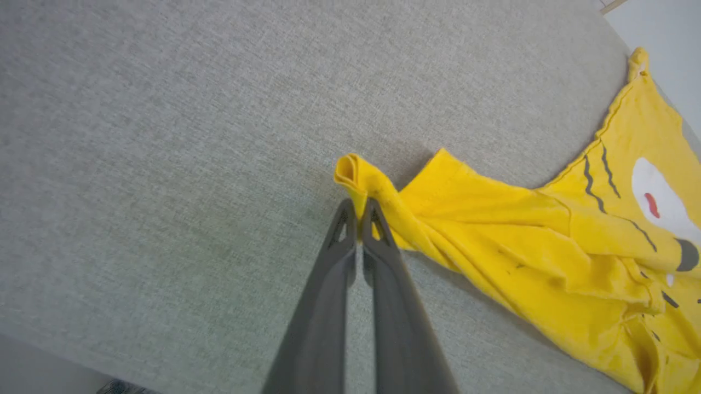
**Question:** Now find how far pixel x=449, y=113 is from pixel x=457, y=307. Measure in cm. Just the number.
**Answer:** 11.2

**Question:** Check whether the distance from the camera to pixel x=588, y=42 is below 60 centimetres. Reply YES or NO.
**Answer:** YES

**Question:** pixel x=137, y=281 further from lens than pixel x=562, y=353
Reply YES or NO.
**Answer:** NO

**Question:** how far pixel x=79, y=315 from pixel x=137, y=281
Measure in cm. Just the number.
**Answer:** 2.3

